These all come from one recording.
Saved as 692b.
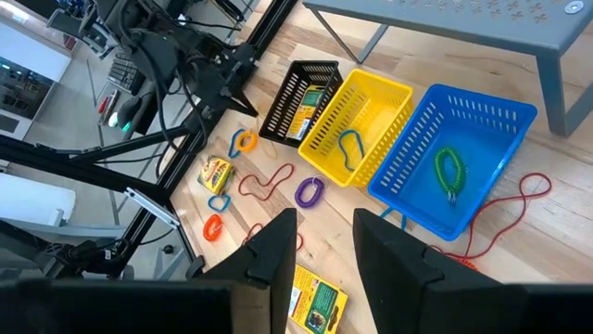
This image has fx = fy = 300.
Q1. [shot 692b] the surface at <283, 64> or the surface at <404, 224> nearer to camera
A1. The surface at <404, 224>

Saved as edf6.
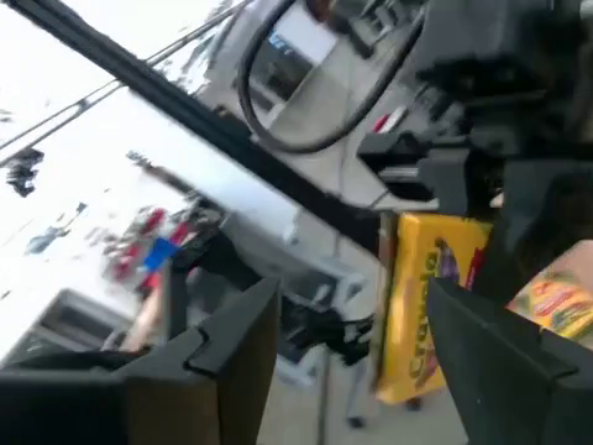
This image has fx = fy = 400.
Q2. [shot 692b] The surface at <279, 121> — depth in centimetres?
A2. 56.2 cm

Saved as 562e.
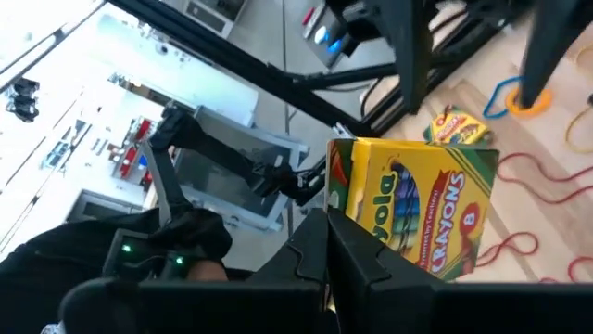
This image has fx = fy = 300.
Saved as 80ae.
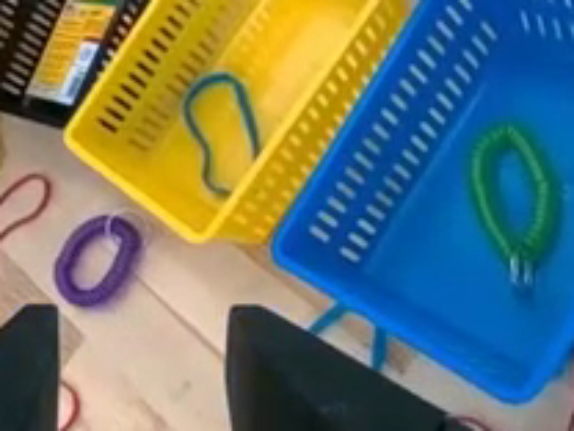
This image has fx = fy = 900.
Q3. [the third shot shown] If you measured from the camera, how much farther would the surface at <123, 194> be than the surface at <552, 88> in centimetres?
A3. 367.3 cm

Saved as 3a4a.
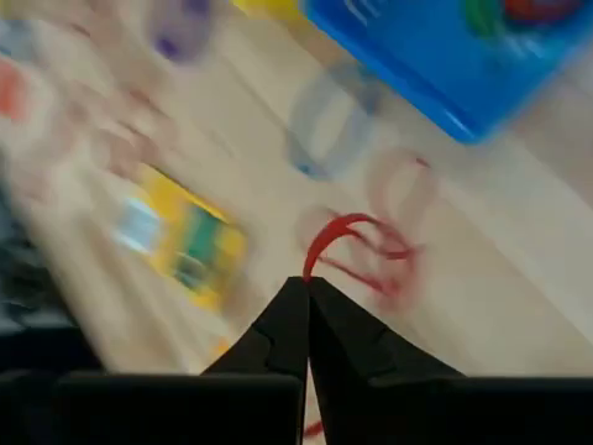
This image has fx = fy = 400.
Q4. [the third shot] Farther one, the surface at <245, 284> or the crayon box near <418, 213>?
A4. The crayon box near <418, 213>

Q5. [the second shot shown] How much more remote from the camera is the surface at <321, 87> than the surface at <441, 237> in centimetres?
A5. 466.2 cm

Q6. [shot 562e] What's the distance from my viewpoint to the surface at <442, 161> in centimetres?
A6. 12.6 cm

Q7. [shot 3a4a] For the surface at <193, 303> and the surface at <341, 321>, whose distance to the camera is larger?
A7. The surface at <193, 303>

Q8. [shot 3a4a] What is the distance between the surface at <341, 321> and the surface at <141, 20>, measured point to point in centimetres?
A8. 34.2 cm

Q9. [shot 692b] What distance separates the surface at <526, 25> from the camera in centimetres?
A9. 21.6 cm

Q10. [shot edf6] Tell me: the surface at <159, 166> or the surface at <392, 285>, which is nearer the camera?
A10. The surface at <392, 285>

